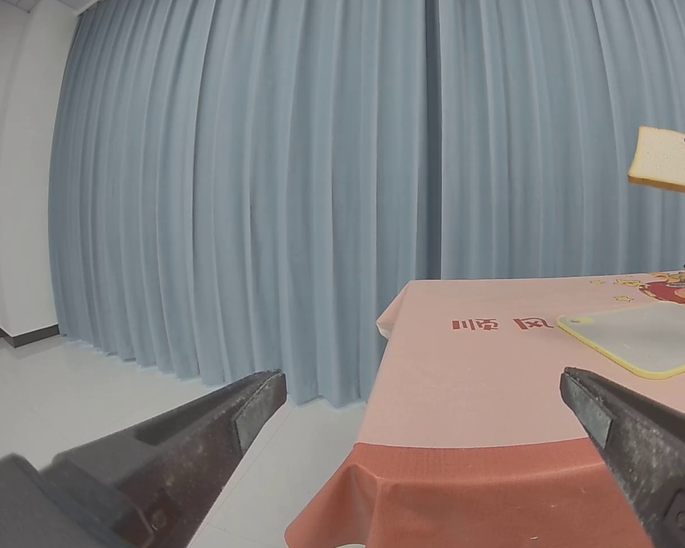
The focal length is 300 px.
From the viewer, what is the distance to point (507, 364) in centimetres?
27.6

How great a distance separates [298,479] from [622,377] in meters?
1.139

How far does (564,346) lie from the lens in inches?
11.19

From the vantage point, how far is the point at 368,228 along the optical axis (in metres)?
1.207

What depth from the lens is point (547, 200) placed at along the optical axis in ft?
3.233

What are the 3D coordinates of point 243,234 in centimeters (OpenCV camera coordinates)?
(-47.0, -17.7, 140.8)

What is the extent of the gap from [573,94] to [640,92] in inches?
14.92

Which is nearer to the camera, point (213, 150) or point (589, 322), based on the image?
point (589, 322)

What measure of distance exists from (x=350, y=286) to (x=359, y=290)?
4.2cm

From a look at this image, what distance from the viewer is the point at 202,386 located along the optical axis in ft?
5.378

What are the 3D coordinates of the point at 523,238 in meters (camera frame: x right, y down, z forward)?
(0.742, -0.133, 1.070)

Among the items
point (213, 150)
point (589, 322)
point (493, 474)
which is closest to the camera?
point (493, 474)

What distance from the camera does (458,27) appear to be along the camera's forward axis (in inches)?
37.03

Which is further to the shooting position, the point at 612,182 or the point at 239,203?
the point at 239,203

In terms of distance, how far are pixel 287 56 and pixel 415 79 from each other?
63.2 centimetres

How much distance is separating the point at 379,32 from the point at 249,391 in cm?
144.2

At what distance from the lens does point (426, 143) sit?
1.083 metres

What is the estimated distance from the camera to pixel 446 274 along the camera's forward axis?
112.4cm

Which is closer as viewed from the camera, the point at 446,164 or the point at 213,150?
the point at 446,164

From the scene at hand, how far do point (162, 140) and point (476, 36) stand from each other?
5.494ft

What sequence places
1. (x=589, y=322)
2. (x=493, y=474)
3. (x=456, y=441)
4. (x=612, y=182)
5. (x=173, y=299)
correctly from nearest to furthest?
(x=493, y=474)
(x=456, y=441)
(x=589, y=322)
(x=612, y=182)
(x=173, y=299)

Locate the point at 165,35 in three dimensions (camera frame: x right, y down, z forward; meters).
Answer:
(-1.197, -1.388, 1.392)

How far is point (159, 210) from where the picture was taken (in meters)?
1.525
